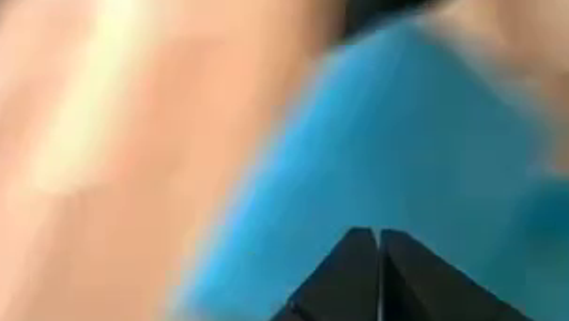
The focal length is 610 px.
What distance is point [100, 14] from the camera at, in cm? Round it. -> 35 cm
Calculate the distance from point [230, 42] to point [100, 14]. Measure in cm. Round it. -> 9 cm
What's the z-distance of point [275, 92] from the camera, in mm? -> 278 mm
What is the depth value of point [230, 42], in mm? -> 307 mm
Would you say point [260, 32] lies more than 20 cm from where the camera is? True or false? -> true
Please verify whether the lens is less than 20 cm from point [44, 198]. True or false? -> false
